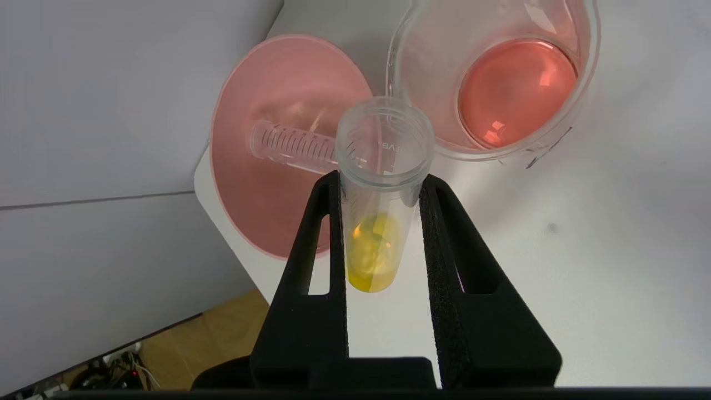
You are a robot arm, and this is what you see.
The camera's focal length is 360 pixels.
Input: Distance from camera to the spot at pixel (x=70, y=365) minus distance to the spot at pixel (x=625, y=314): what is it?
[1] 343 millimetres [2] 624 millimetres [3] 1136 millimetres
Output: 1
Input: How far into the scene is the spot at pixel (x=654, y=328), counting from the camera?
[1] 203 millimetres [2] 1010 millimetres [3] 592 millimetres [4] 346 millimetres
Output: 1
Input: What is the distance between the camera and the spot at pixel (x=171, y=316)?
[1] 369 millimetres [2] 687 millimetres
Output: 2
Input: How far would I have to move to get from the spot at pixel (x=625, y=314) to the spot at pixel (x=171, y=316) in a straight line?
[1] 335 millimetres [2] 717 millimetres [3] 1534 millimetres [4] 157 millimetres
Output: 2
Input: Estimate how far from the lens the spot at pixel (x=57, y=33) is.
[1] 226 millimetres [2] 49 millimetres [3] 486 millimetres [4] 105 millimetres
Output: 1
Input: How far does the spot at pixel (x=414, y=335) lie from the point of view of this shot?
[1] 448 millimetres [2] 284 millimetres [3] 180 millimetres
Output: 2
